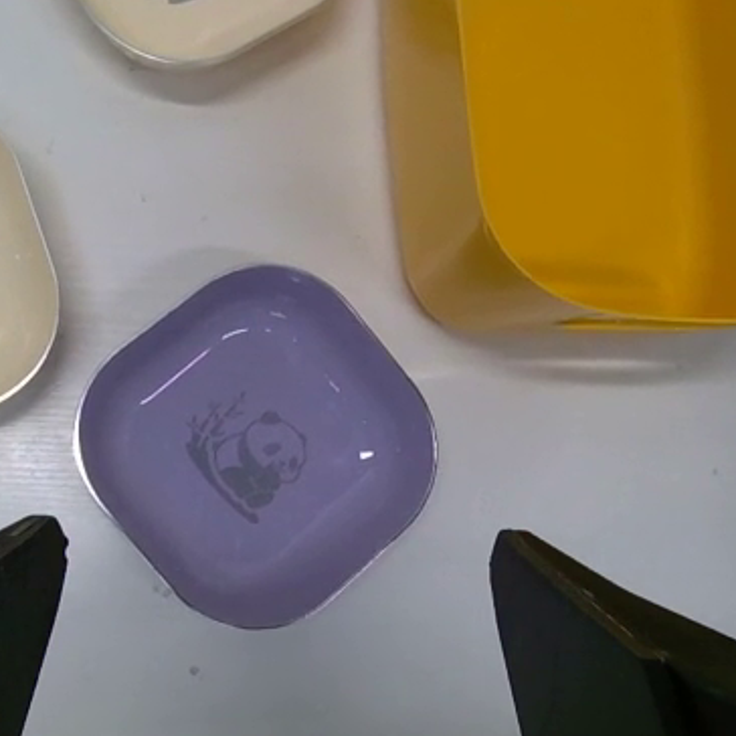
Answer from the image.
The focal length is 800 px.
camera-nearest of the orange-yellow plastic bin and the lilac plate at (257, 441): The lilac plate.
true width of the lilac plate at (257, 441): 145 mm.
